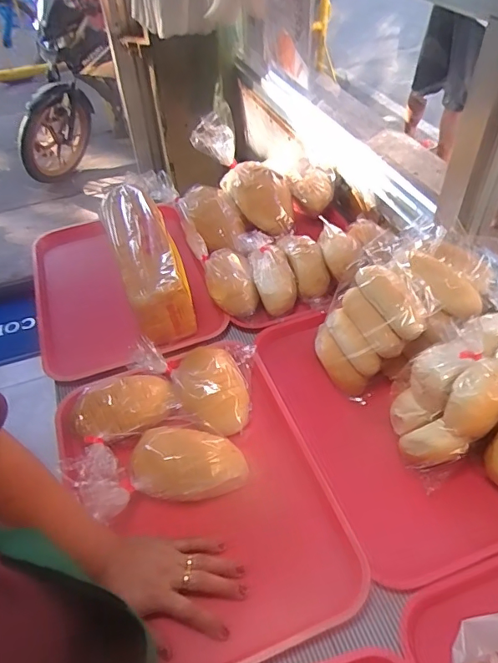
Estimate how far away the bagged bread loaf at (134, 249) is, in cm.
82.9
